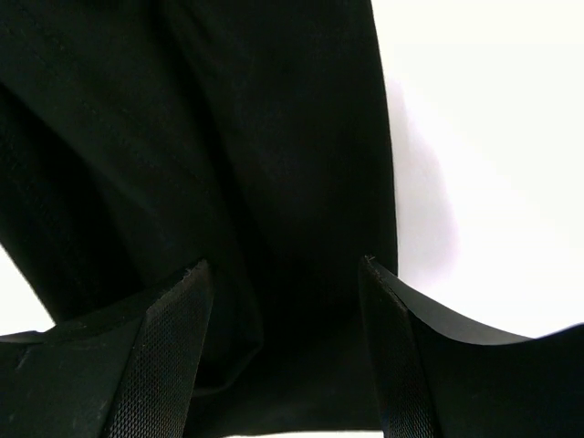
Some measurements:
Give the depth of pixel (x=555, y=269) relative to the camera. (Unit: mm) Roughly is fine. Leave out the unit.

186

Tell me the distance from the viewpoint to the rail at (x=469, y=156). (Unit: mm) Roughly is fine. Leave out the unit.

Can't see any rail.

